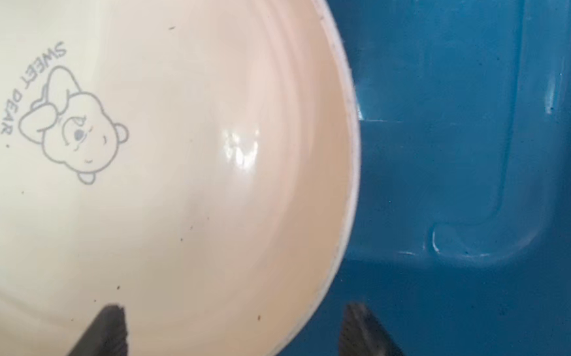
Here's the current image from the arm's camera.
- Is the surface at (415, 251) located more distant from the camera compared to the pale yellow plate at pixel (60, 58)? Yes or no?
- yes
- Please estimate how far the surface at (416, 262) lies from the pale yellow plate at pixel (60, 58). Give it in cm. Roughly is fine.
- Around 18 cm.
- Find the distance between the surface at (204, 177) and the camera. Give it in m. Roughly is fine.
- The surface at (204, 177) sits about 0.16 m away.
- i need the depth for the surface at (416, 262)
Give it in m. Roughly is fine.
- 0.23 m.
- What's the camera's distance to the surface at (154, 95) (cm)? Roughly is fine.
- 15 cm, roughly.
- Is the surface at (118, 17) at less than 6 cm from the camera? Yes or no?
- no
